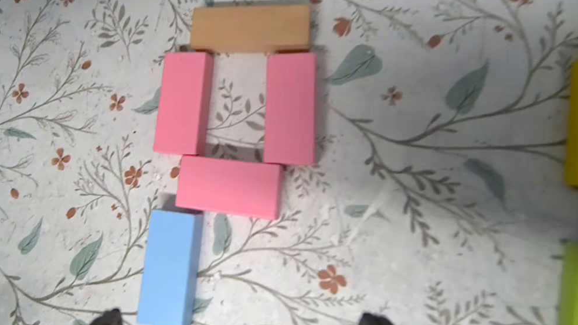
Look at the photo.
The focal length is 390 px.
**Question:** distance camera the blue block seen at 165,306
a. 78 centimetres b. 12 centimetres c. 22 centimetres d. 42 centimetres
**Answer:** c

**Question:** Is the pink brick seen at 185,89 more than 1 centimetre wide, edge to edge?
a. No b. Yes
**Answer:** b

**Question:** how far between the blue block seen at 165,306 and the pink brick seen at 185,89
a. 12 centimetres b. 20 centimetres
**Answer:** a

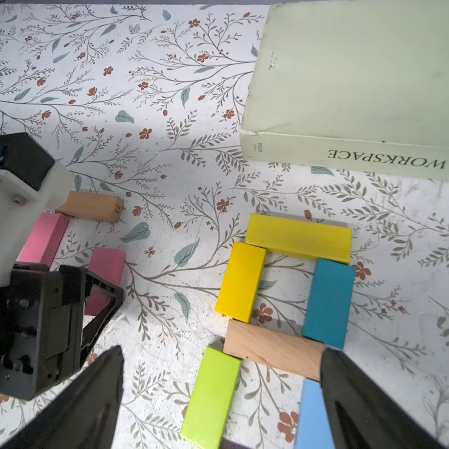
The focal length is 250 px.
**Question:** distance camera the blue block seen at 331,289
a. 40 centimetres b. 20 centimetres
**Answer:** b

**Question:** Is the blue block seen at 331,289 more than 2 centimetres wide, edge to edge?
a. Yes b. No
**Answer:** a

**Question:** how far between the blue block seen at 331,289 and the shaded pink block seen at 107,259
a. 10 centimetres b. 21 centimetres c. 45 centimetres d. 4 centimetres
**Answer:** b

